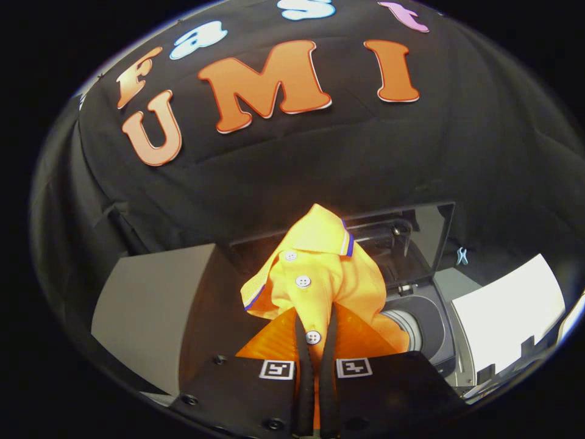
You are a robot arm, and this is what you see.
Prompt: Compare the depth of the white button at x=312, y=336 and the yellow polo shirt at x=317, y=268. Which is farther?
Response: The yellow polo shirt

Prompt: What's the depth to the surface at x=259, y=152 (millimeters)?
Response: 602 millimeters

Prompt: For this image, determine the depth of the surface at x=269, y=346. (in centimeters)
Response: 8.0 centimeters

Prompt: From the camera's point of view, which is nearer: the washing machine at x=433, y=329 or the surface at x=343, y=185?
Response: The washing machine at x=433, y=329

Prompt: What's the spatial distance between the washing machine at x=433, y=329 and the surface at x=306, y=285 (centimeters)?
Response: 36.9 centimeters

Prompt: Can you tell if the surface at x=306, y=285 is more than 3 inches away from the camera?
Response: Yes

